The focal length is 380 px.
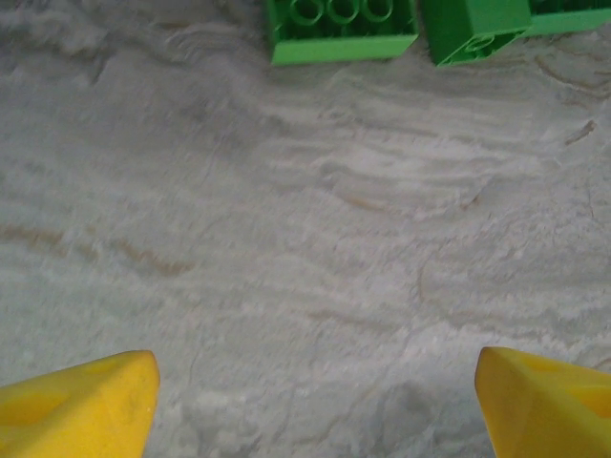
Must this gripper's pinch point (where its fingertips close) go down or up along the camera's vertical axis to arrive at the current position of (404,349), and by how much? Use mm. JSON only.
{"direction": "down", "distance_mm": 25}

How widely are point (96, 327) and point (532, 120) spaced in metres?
0.24

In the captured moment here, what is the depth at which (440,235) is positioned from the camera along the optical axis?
0.19m

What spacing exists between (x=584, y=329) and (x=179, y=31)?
261 mm

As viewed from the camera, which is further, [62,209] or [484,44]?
[484,44]

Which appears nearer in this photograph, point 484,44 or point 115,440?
point 115,440

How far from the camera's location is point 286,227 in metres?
0.17

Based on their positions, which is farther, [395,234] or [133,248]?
[395,234]

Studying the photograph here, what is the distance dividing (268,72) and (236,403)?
6.03 inches

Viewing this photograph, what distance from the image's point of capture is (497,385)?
0.08m

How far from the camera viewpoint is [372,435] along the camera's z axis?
0.18 meters

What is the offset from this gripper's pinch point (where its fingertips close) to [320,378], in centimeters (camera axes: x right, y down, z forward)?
(0.4, 3.6, 8.5)

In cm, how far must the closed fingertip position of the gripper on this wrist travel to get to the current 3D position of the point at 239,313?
8.5

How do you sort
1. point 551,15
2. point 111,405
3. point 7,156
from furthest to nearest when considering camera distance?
point 551,15 → point 7,156 → point 111,405

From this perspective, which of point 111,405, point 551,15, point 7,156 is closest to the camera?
point 111,405

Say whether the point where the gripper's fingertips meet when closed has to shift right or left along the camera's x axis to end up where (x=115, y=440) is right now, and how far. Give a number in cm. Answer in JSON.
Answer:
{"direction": "left", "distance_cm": 4.1}

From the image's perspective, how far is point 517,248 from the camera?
0.20 metres

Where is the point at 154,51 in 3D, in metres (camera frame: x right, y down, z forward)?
(-0.069, -0.079, 0.163)

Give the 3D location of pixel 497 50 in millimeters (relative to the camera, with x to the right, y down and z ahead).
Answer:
(94, -90, 185)

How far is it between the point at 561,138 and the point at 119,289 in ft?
0.78

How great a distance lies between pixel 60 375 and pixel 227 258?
9.6cm

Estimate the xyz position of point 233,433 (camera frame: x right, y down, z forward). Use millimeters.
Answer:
(-35, 93, 170)

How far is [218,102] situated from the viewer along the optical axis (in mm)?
169

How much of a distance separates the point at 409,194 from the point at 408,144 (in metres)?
0.03

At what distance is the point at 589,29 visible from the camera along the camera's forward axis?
210mm

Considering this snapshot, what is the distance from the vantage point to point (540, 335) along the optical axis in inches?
7.99

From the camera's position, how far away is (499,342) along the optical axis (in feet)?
0.65
